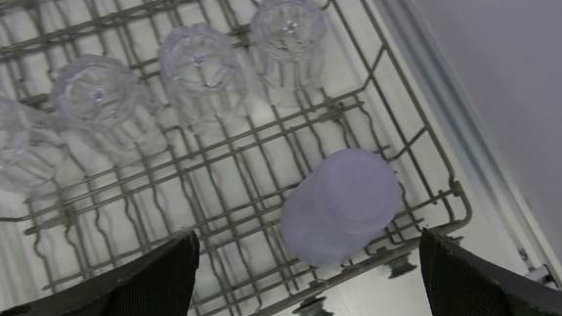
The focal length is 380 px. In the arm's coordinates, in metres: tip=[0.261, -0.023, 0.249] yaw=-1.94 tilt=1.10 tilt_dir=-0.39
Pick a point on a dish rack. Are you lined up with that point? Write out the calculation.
Dish rack: at (76, 3)
Where the gripper would land, going straight down: (299, 261)
Offset right in the picture ≈ -0.249 m
Offset up in the picture ≈ 0.284 m
Picture right, in the arm's axes = (cos(yaw), sin(yaw)) = (cos(-1.94), sin(-1.94)) = (-0.361, -0.933)
Picture up, in the arm's axes = (-sin(yaw), cos(yaw)) = (0.933, -0.361)
Move = offset right * picture right + offset up * picture up = -0.249 * (-0.361, -0.933) + 0.284 * (0.933, -0.361) = (0.355, 0.130) m
New position = tip + move = (0.261, -0.023) + (0.355, 0.130) = (0.616, 0.107) m
Distance to move = sqrt(0.355^2 + 0.130^2) = 0.378 m
Lined up (within 0.02 m)? 0.378 >= 0.02, so no
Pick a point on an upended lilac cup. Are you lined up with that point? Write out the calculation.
Upended lilac cup: at (344, 204)
Where the gripper would land, going straight down: (299, 261)
Offset right in the picture ≈ 0.028 m
Offset up in the picture ≈ 0.032 m
Picture right, in the arm's axes = (cos(yaw), sin(yaw)) = (cos(-1.94), sin(-1.94)) = (-0.361, -0.933)
Picture up, in the arm's axes = (-sin(yaw), cos(yaw)) = (0.933, -0.361)
Move = offset right * picture right + offset up * picture up = 0.028 * (-0.361, -0.933) + 0.032 * (0.933, -0.361) = (0.020, -0.038) m
New position = tip + move = (0.261, -0.023) + (0.020, -0.038) = (0.281, -0.061) m
Distance to move = sqrt(0.020^2 + (-0.038)^2) = 0.043 m
Lined up (within 0.02 m)? 0.043 >= 0.02, so no
